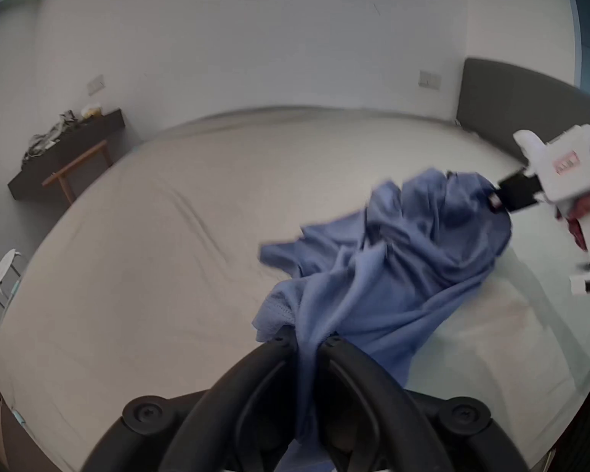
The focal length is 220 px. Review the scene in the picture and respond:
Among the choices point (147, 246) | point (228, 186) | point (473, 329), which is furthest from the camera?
point (228, 186)

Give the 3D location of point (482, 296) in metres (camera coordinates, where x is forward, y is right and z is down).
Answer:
(0.225, 0.266, 0.089)

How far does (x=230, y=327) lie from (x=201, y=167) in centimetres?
48.3

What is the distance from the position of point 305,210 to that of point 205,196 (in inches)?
8.80

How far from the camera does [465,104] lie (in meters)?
0.95

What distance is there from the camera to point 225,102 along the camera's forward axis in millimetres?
1076

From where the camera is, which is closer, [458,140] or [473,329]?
[473,329]

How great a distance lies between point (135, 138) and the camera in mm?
1135

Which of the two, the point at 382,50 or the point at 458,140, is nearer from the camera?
the point at 458,140

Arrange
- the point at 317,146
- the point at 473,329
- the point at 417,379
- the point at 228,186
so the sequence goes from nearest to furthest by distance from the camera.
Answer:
the point at 417,379 → the point at 473,329 → the point at 228,186 → the point at 317,146

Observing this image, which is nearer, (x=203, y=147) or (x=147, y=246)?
(x=147, y=246)

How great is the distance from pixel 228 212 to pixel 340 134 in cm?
54.2

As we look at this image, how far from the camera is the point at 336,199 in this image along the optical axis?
40.6 centimetres

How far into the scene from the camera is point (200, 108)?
42.54 inches

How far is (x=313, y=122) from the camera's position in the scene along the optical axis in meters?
0.85

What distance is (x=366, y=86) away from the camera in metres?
1.04

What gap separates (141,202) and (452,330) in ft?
2.16

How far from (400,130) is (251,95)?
831mm

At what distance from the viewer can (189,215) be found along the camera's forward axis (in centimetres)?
39.3

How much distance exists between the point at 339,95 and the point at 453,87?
0.85 m

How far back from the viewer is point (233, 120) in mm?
956

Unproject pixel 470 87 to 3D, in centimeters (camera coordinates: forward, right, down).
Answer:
(85.0, 110.5, -95.6)

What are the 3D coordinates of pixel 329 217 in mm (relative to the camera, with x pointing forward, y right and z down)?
(363, 59, -31)
